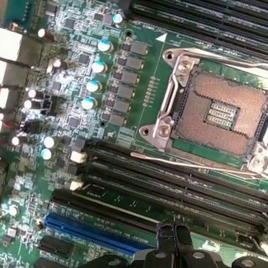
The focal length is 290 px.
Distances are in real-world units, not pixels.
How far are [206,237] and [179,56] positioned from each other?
4.75 inches

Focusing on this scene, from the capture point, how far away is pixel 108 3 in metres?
0.205

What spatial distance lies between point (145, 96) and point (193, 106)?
0.035m

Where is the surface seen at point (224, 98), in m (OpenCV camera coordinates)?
(0.063, -0.024, 0.196)

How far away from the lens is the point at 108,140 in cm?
21.3

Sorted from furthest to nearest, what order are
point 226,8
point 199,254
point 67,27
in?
point 67,27 > point 226,8 > point 199,254

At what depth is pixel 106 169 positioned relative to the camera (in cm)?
21.3

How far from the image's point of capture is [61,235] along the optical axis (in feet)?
0.745

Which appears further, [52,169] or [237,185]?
[52,169]

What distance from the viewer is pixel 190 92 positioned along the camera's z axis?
0.198m

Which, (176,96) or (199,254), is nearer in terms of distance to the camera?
(199,254)

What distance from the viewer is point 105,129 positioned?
213mm

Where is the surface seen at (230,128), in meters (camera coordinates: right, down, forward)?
(0.068, -0.004, 0.197)

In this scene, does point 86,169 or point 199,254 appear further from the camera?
point 86,169

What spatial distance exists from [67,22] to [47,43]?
2.1 cm

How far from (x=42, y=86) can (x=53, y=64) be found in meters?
0.019

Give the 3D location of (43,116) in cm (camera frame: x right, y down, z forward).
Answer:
(-6.8, -1.3, 22.0)

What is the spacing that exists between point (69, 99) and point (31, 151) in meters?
0.051

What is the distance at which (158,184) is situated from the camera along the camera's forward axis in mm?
209

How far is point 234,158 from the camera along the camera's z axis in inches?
7.83

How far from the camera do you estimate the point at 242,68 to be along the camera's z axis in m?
0.194

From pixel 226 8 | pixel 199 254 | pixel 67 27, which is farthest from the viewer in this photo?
pixel 67 27

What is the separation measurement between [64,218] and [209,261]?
147 mm
